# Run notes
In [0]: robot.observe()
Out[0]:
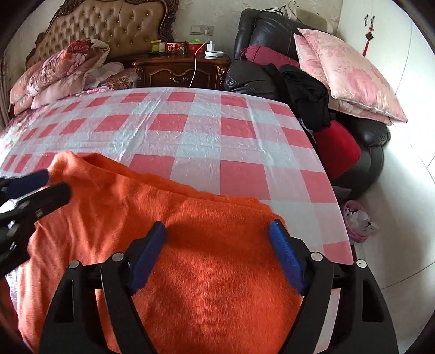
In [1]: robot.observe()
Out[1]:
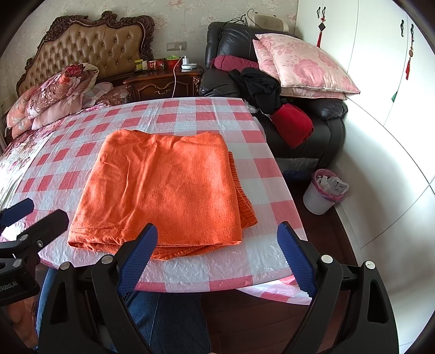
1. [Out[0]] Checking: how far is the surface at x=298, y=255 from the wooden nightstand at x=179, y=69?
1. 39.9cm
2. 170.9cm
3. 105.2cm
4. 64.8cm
3
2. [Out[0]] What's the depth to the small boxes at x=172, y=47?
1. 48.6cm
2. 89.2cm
2
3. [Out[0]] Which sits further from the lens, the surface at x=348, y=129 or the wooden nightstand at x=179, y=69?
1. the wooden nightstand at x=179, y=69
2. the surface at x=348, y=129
1
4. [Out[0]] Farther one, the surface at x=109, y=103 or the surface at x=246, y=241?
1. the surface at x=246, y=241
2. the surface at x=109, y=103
2
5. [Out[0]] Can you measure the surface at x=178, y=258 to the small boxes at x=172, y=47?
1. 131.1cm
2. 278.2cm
1
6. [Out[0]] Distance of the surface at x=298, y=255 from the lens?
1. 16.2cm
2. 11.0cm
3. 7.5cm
3
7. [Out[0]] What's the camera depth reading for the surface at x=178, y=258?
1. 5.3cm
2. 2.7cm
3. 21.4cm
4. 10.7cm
4
